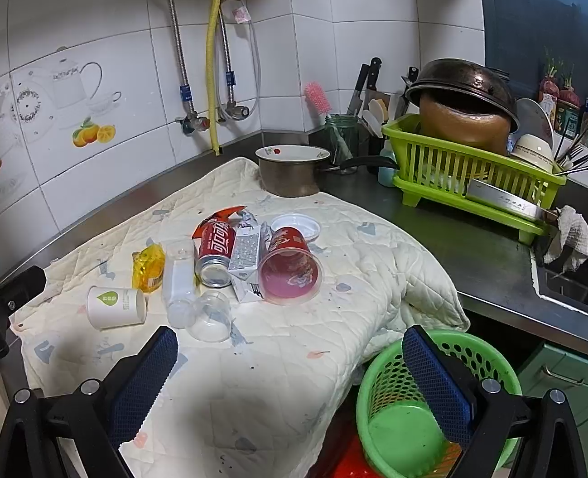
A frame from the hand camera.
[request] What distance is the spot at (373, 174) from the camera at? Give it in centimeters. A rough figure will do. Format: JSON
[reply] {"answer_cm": 78}
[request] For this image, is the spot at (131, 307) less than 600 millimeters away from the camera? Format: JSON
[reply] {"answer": true}
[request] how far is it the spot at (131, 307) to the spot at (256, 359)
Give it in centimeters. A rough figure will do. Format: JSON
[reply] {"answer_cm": 20}
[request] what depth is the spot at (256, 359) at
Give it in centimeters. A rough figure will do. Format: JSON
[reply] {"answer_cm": 32}
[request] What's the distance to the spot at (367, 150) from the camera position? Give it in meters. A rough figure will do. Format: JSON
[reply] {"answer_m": 0.79}
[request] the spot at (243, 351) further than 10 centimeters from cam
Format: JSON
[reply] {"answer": true}
